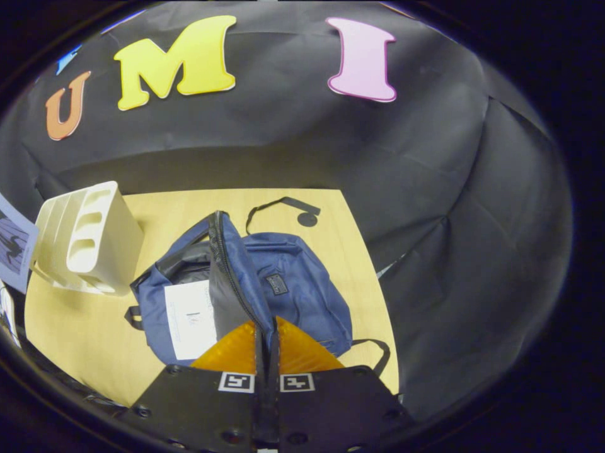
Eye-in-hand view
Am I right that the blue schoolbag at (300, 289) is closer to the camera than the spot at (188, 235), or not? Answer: yes
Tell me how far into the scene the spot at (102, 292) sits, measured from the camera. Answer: approx. 30.5 cm
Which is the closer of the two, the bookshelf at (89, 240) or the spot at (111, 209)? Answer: the bookshelf at (89, 240)
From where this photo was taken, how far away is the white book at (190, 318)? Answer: approx. 31.1 cm
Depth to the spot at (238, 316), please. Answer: approx. 13.0 cm
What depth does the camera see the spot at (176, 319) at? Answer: approx. 30.1 cm
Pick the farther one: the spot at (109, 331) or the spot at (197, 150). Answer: the spot at (197, 150)
